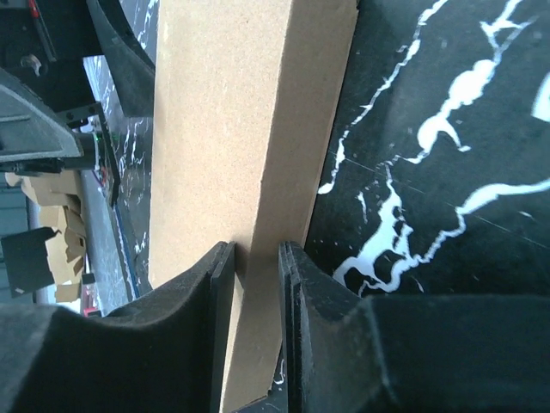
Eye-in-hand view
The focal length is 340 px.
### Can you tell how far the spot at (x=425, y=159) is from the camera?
approximately 0.107 meters

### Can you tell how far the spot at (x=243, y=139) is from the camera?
approximately 0.134 meters

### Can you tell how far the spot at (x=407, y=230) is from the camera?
approximately 0.114 meters

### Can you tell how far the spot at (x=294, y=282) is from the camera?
approximately 0.098 meters

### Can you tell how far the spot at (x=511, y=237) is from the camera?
approximately 0.089 meters

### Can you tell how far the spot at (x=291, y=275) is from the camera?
approximately 0.103 meters

